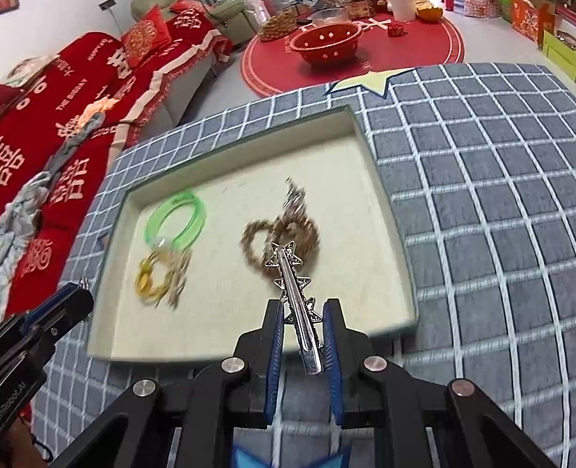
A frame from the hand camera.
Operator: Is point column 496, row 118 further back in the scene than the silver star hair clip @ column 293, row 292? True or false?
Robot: True
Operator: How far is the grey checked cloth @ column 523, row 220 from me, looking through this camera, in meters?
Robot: It's roughly 0.170 m from the lens.
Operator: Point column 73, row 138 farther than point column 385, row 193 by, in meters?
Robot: 0.829 m more distance.
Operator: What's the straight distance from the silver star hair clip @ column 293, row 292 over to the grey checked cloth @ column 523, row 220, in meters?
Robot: The distance is about 0.184 m.
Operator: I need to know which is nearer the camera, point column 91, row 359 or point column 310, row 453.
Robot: Pretty sure it's point column 310, row 453.
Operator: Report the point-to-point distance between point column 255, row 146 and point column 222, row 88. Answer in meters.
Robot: Close to 1.803 m.
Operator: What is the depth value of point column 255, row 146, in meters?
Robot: Somewhere near 0.291 m.
